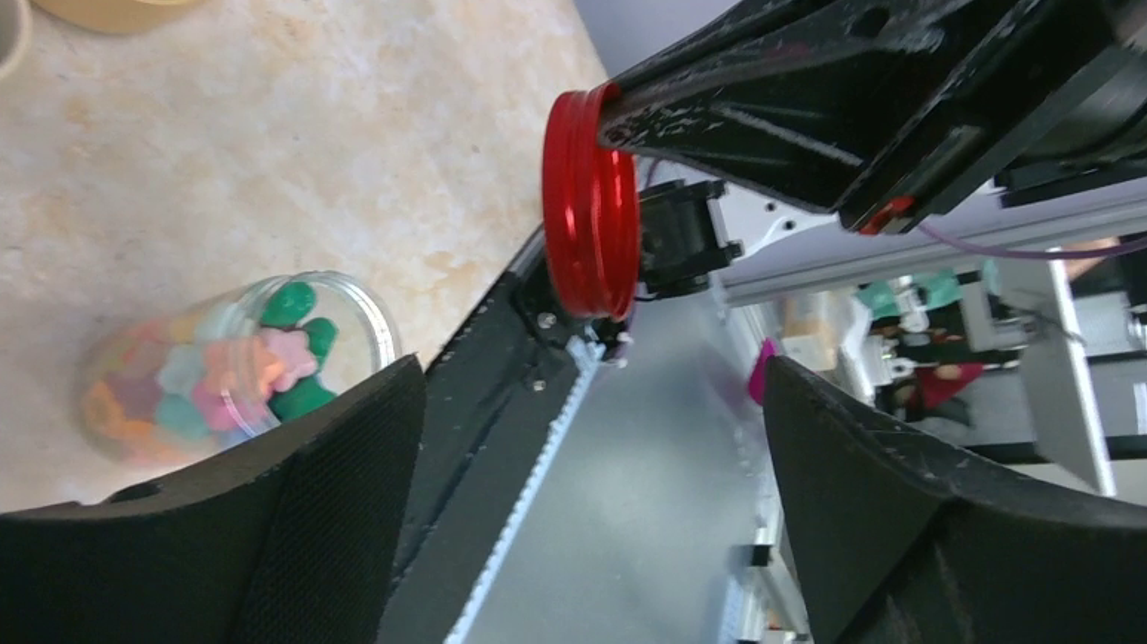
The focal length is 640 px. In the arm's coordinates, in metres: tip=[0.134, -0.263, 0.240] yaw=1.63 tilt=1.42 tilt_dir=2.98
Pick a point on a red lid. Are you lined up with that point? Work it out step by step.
Red lid: at (589, 172)
Spot straight below the gripper: (139, 462)
Error right in the image: about -0.013 m, after correcting for the viewing angle (in raw pixels, the point is right of the landing spot)
Error up in the image: about 0.045 m
Image right, in the arm's axes = (cos(yaw), sin(yaw)) = (cos(1.63), sin(1.63)) = (-0.059, 0.998)
Image up, in the arm's axes = (-sin(yaw), cos(yaw)) = (-0.998, -0.059)
Move = error right * image right + error up * image up = -0.013 * (-0.059, 0.998) + 0.045 * (-0.998, -0.059) = (-0.044, -0.016) m
Goal = tip + move = (0.134, -0.263) + (-0.044, -0.016) = (0.090, -0.279) m
Length of the move = sqrt((-0.044)^2 + (-0.016)^2) = 0.047 m
Lined up (within 0.02 m)? 0.047 >= 0.02, so no
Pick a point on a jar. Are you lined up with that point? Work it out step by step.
Jar: at (209, 373)
Spot straight below the gripper: (139, 462)
Error right in the image: about -0.024 m, after correcting for the viewing angle (in raw pixels, the point is right of the landing spot)
Error up in the image: about 0.015 m
Image right, in the arm's axes = (cos(yaw), sin(yaw)) = (cos(1.63), sin(1.63)) = (-0.059, 0.998)
Image up, in the arm's axes = (-sin(yaw), cos(yaw)) = (-0.998, -0.059)
Move = error right * image right + error up * image up = -0.024 * (-0.059, 0.998) + 0.015 * (-0.998, -0.059) = (-0.014, -0.025) m
Goal = tip + move = (0.134, -0.263) + (-0.014, -0.025) = (0.120, -0.288) m
Length of the move = sqrt((-0.014)^2 + (-0.025)^2) = 0.029 m
Lined up (within 0.02 m)? 0.029 >= 0.02, so no
